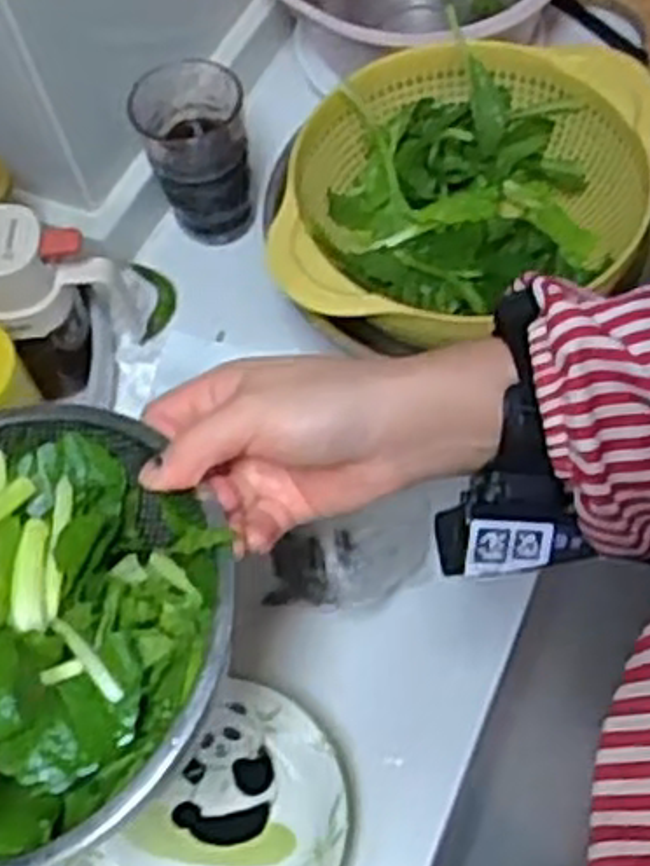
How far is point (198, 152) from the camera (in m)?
0.790
